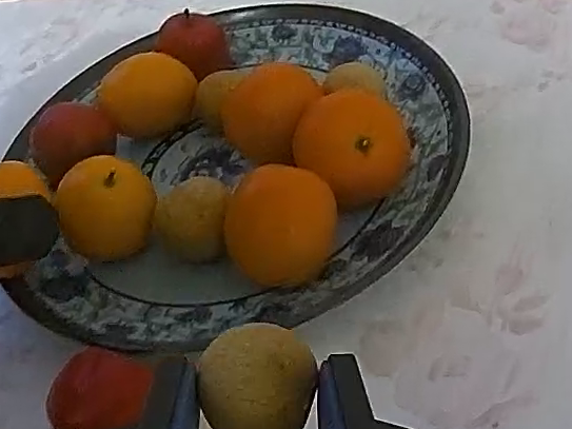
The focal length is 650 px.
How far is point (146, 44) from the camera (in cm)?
28.4
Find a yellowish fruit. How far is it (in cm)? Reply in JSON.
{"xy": [193, 211], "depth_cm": 19.2}
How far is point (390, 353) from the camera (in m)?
0.17
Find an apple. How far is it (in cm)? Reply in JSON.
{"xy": [186, 35], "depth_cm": 25.3}
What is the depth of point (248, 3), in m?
0.35
